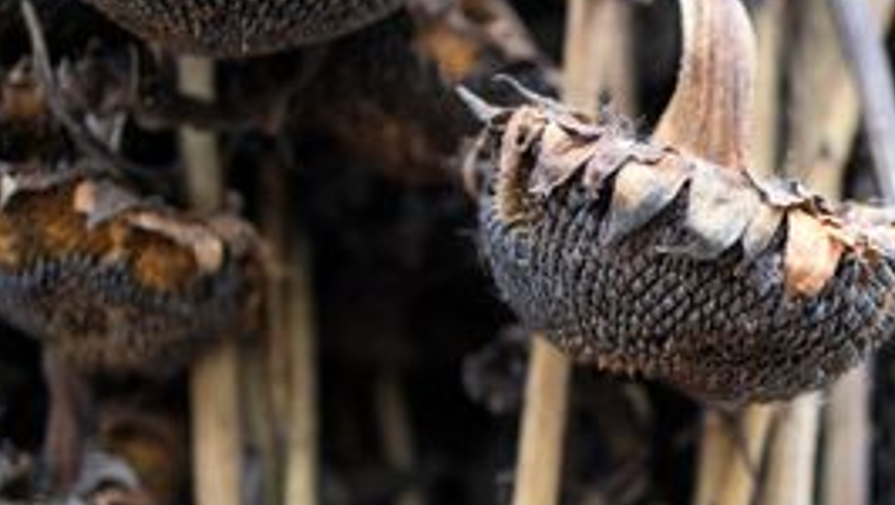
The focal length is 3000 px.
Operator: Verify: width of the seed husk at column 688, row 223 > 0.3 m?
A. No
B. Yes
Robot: A. No
